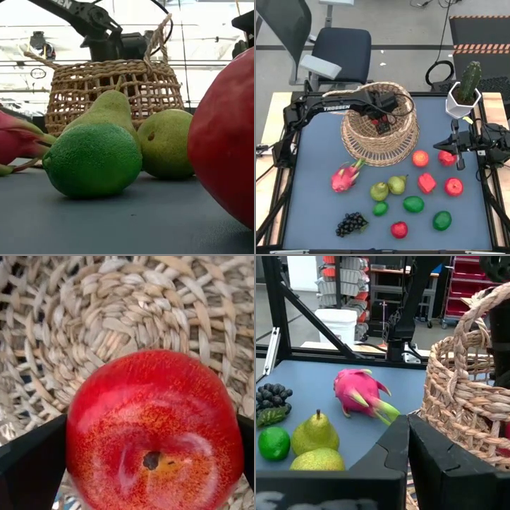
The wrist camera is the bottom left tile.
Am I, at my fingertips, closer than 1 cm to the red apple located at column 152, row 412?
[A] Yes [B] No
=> [B] No
